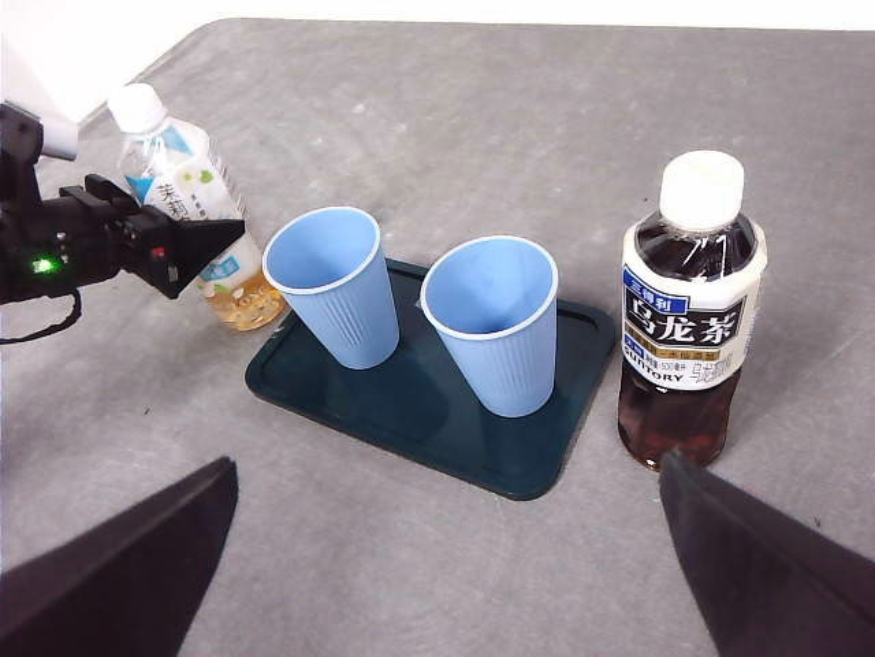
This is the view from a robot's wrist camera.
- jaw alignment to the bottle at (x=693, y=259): right 102 millimetres, then up 5 millimetres
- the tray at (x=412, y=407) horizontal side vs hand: left
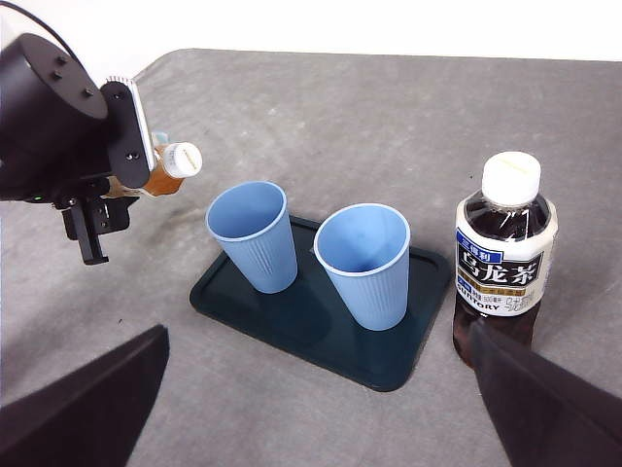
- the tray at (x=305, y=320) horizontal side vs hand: left
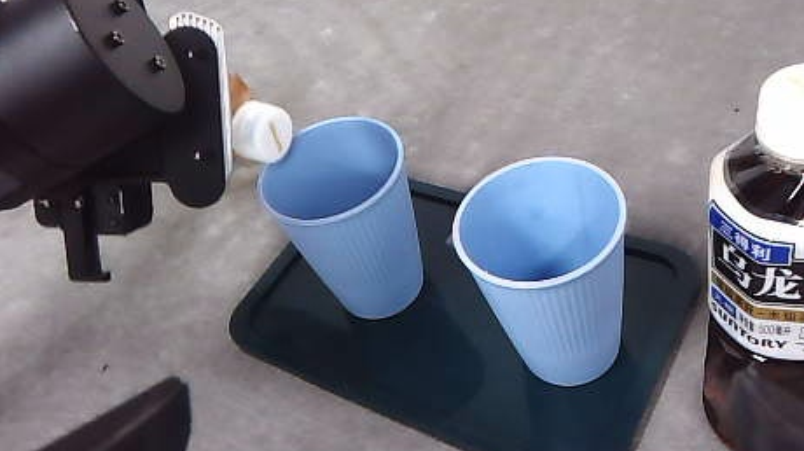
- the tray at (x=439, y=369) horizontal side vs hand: left
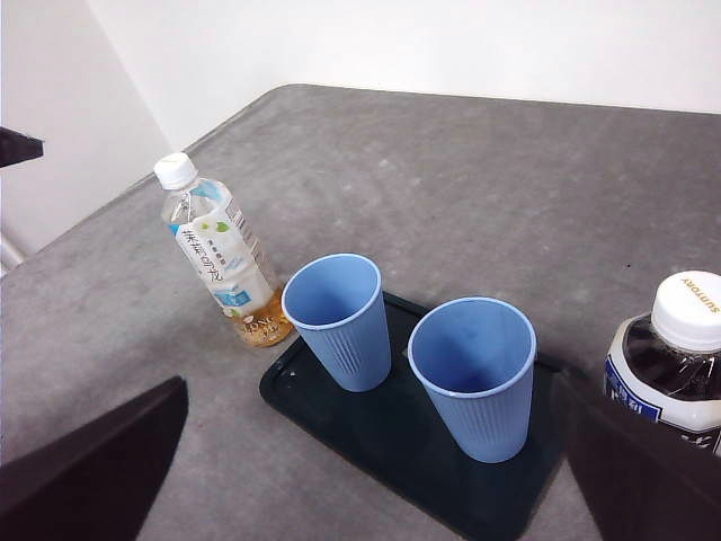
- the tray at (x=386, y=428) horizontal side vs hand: right
